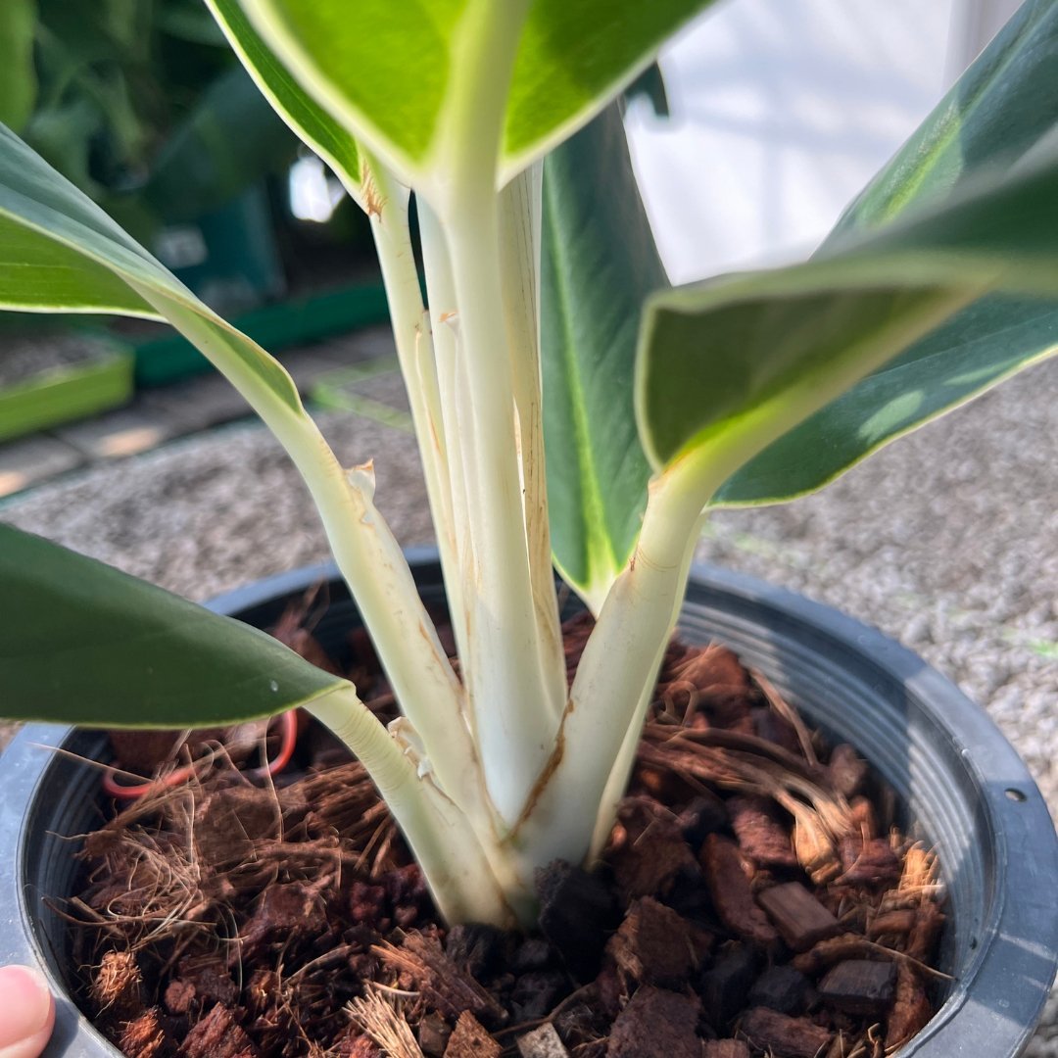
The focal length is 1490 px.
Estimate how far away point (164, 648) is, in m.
0.162
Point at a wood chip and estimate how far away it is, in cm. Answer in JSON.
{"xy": [735, 891], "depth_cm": 21.6}
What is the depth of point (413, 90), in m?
0.150
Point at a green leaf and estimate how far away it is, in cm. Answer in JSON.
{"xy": [592, 349], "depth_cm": 22.8}
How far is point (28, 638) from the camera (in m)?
0.157
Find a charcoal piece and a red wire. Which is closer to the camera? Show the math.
Charcoal piece: pixel (576, 915), depth ≈ 20.5 cm
Red wire: pixel (189, 768), depth ≈ 23.9 cm
Comparison: 20.5 < 23.9
Closer: charcoal piece
